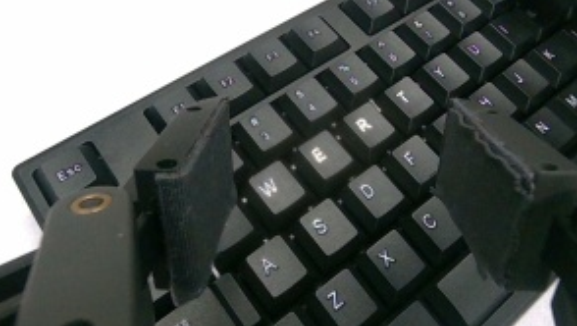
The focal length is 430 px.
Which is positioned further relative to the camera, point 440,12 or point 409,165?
point 440,12

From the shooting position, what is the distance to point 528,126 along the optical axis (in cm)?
14.3

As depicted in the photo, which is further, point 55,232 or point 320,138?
point 320,138

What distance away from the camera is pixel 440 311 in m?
0.118

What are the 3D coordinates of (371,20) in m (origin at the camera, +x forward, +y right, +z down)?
(0.161, 0.032, -0.054)

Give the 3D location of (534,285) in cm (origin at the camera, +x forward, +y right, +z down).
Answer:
(7.7, 4.6, 2.3)

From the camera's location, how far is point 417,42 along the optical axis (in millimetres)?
159

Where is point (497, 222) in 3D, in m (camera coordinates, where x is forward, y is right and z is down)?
(0.080, 0.040, 0.012)

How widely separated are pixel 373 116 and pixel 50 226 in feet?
0.331

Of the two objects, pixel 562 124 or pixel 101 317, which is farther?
pixel 562 124

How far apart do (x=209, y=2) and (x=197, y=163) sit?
13.1 centimetres

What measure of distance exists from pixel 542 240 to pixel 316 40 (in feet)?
0.346

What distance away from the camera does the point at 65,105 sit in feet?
0.534

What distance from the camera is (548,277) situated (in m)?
0.076

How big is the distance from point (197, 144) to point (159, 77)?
9.5 centimetres

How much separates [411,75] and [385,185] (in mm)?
48

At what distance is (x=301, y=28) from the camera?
0.157m

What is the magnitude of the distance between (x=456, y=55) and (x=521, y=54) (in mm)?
28

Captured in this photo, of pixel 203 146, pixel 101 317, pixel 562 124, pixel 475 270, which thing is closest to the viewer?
pixel 101 317

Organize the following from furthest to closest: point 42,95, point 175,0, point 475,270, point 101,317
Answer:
point 175,0 → point 42,95 → point 475,270 → point 101,317

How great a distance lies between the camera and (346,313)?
0.372ft

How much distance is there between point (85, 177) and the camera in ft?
0.422

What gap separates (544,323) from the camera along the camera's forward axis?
132mm
